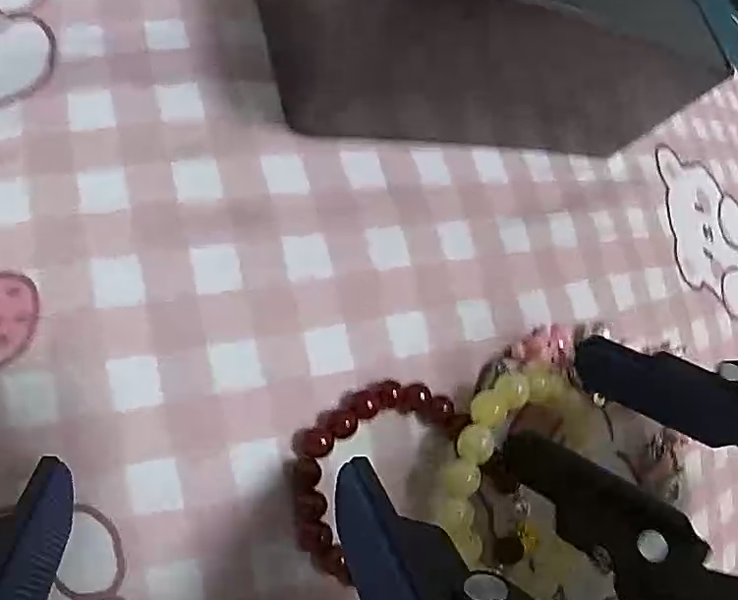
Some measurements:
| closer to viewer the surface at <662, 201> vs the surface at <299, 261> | the surface at <299, 261> |
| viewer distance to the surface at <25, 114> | 13 cm |
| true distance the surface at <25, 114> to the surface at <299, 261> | 8 cm |
